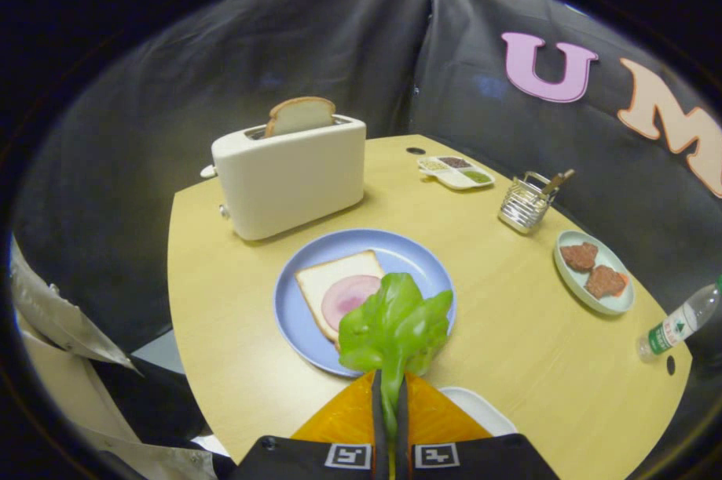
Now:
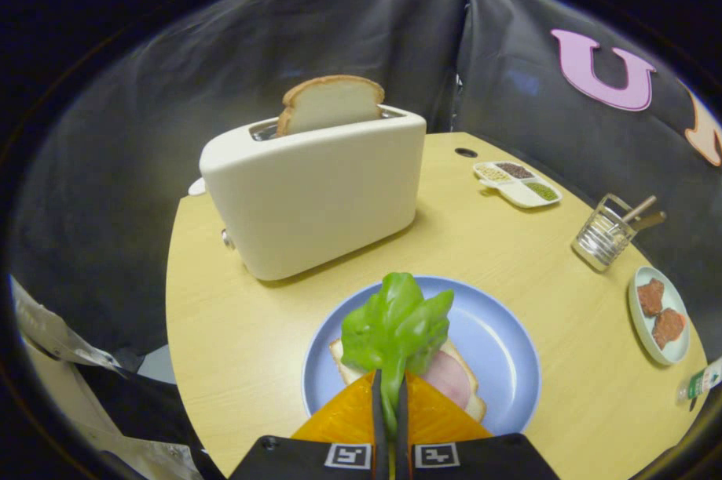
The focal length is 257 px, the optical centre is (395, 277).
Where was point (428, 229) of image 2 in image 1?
[375, 205]
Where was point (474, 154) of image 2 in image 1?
[423, 151]
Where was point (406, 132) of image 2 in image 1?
[352, 133]
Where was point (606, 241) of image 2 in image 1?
[527, 209]
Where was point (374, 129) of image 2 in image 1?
[329, 132]
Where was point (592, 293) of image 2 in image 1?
[519, 253]
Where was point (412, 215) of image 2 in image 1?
[360, 194]
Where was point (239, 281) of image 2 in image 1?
[229, 245]
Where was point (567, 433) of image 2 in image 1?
[502, 357]
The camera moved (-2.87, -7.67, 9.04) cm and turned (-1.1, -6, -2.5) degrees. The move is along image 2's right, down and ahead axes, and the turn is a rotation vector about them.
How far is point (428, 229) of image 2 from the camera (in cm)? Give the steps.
Same point in image 1: (375, 205)
Lens distortion: too large to triangulate
Depth by eye ≈ 33.8 cm
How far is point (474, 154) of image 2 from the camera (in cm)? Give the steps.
Same point in image 1: (423, 151)
Lens distortion: too large to triangulate
Depth by eye ≈ 53.0 cm
